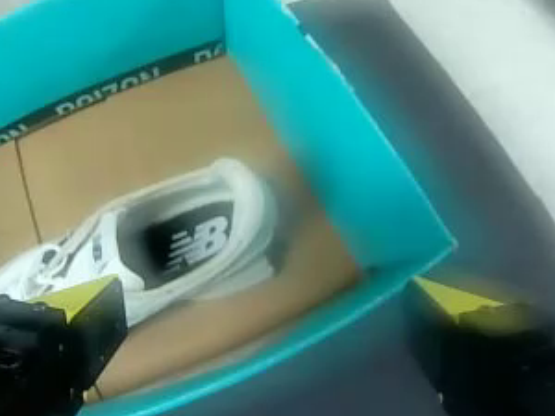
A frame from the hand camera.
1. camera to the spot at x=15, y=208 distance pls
It's roughly 32.6 centimeters from the lens.
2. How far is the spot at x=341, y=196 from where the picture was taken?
Its depth is about 30.3 centimeters.
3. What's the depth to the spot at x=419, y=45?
The camera is 42.7 centimeters from the spot at x=419, y=45.
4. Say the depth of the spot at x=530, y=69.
I'd estimate 143.8 centimeters.
